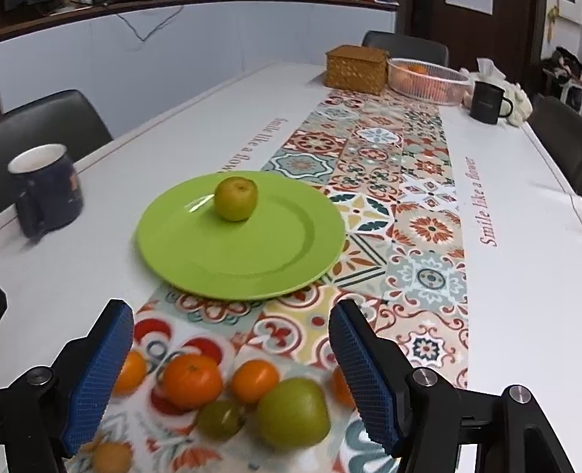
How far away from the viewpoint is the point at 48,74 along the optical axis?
0.814 meters

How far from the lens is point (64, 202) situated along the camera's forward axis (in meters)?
0.358

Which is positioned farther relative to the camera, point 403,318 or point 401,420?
point 403,318

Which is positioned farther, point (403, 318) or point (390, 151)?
point (390, 151)

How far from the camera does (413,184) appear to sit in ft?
1.663

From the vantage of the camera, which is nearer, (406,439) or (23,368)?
(406,439)

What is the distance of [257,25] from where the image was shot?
1.834 metres

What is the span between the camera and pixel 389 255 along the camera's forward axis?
380 millimetres

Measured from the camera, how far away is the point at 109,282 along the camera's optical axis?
316 mm

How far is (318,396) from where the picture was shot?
0.202 m

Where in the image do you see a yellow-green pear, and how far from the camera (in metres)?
(235, 199), 0.371 metres

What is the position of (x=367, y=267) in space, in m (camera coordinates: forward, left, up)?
(0.363, -0.079, -0.032)

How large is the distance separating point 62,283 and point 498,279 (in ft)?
1.524

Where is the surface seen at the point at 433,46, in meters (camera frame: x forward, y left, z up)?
(1.202, -0.597, 0.724)

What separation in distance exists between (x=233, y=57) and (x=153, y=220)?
177.6 centimetres

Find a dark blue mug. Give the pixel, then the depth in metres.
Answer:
(47, 189), 0.334 metres

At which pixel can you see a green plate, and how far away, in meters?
(273,261), 0.353 meters

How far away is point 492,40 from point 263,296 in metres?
2.436

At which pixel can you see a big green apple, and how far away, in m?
(293,412), 0.194 m

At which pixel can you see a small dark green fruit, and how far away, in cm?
[221, 419], 20.6 cm

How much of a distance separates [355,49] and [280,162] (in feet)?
2.143

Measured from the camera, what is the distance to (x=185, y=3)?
129.2 centimetres
